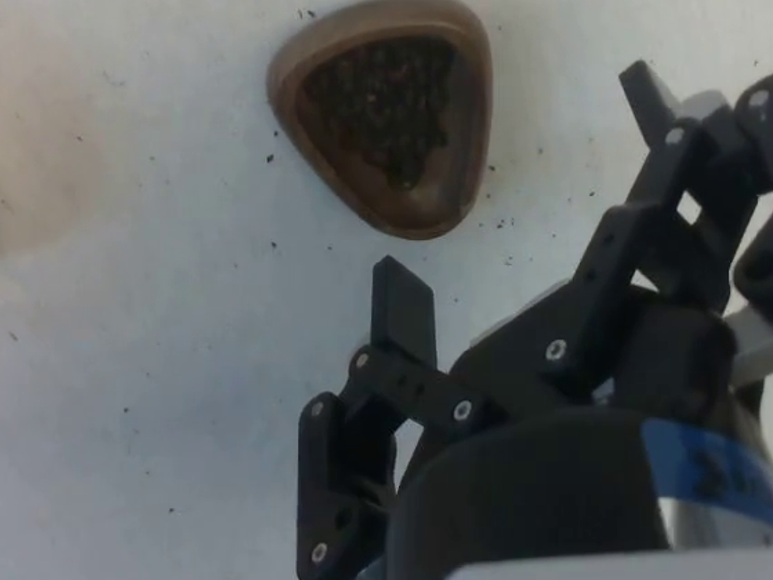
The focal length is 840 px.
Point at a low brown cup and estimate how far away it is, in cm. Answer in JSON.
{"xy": [423, 211], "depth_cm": 32.6}
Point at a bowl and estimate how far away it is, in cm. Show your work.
Position in the image: (380, 90)
Opposite edges: (278, 116), (490, 116)
Size in pixels = 490 - 278 = 212 px
Actual size ≈ 7.3 cm
Distance = focal length × actual size / size in pixels = 840 × 7.3 / 212 = 28.9 cm
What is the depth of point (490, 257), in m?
0.359
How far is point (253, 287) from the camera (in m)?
0.363
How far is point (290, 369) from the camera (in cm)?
39.6
